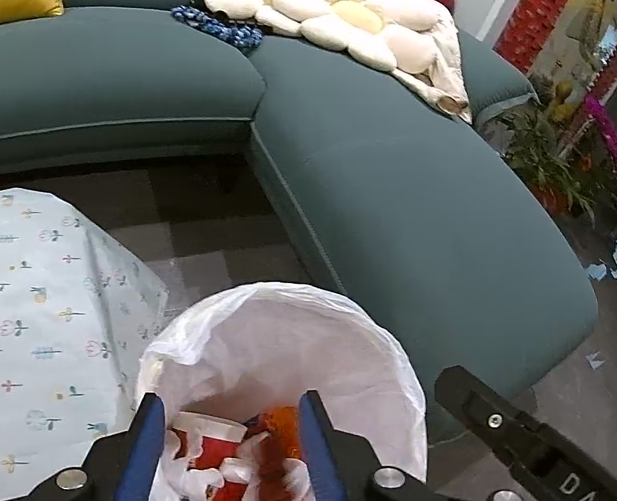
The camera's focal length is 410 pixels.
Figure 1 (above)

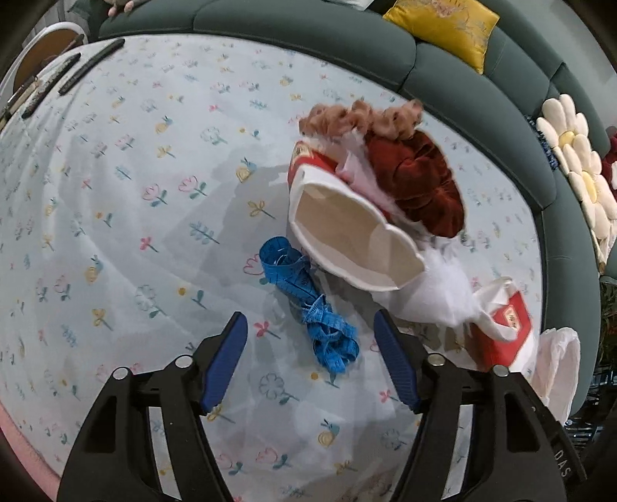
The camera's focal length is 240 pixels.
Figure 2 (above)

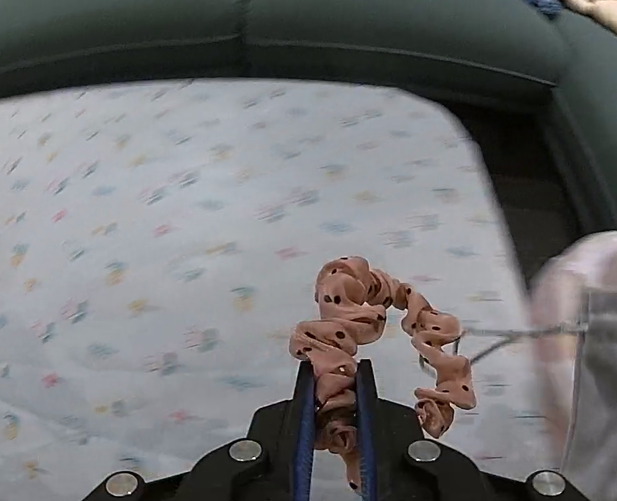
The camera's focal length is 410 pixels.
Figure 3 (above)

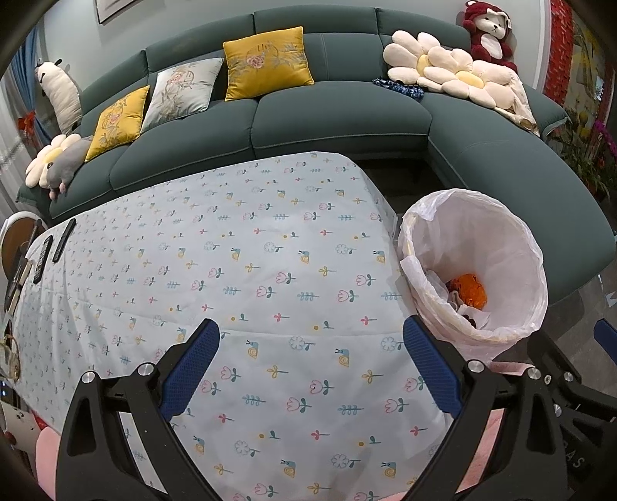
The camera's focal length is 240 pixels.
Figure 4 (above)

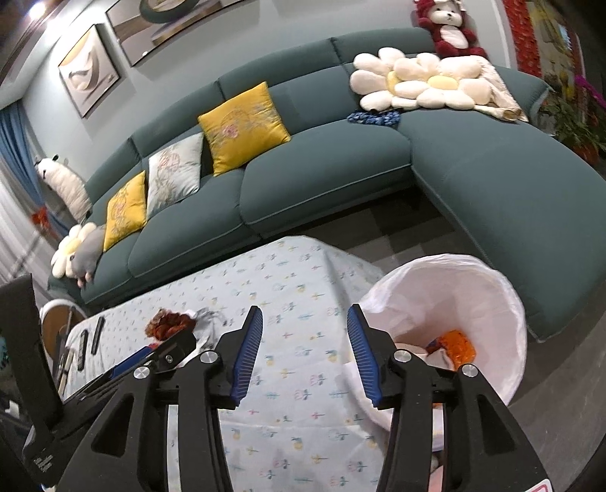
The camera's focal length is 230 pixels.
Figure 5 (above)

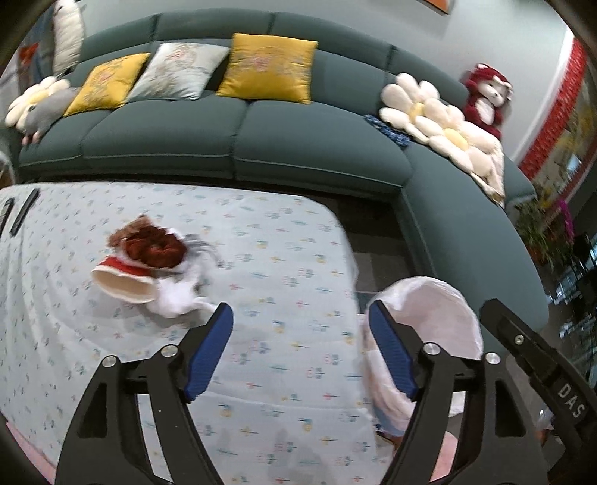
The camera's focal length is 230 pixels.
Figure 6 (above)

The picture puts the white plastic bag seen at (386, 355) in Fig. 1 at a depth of 14.9 inches.
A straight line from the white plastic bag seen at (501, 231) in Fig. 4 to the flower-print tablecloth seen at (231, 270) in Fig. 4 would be 17.6 inches long.
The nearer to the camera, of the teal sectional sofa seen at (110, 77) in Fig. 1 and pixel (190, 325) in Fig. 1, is pixel (190, 325) in Fig. 1.
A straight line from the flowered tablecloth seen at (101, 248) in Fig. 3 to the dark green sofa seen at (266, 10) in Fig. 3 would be 23.2 inches long.
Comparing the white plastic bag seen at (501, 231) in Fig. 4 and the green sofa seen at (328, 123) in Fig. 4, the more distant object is the green sofa.
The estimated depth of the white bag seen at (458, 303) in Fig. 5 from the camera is 13.6 inches.
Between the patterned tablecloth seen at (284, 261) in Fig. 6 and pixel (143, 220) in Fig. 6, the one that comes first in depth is pixel (143, 220) in Fig. 6.
